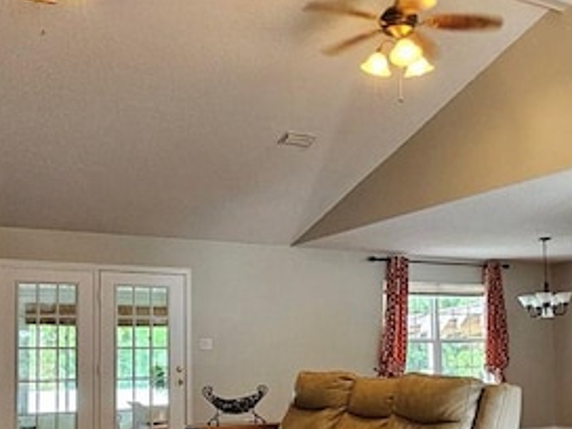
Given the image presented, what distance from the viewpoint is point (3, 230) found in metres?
7.55

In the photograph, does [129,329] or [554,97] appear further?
[129,329]

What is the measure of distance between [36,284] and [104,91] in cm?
261

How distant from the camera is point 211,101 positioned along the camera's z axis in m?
5.98

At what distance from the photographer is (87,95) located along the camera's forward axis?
578cm

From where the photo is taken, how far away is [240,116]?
6.20m

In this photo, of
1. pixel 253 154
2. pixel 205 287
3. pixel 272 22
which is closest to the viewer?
pixel 272 22

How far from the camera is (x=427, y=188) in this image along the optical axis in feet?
21.4

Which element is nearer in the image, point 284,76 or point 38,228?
point 284,76

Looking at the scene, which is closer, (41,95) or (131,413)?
(41,95)

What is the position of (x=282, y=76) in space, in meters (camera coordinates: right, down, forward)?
(0.00, -0.95, 5.79)

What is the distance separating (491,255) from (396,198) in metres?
2.97

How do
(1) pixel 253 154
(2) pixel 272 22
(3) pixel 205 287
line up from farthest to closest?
(3) pixel 205 287 → (1) pixel 253 154 → (2) pixel 272 22

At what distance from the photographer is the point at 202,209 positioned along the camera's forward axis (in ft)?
24.9

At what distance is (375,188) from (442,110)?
1.13 meters

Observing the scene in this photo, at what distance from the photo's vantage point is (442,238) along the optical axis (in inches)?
319

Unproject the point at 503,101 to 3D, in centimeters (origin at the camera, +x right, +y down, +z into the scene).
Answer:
(158, -81, 575)

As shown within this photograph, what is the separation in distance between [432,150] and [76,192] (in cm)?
301

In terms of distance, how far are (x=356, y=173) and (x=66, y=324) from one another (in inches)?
120

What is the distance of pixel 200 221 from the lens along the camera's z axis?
7871 mm

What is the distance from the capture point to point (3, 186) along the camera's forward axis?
6824 millimetres

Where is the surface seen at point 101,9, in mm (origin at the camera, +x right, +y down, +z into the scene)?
(-1046, -1171, 5008)

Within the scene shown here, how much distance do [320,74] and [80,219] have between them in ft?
9.58
